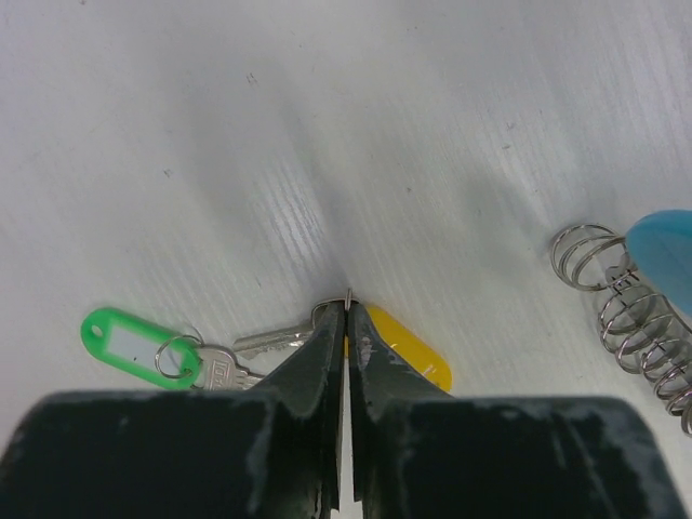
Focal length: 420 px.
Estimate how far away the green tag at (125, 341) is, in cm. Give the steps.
Actual size ≈ 4.8 cm
Edges: (83, 325), (199, 371)
Size in the image = sqrt((199 - 83)^2 + (371 - 325)^2) = 125 px
Distance from the camera = focal length * actual size / size in the image = 420 * 4.8 / 125 = 16.1 cm
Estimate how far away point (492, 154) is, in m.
0.136
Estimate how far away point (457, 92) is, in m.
0.132
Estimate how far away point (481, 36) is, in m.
0.127
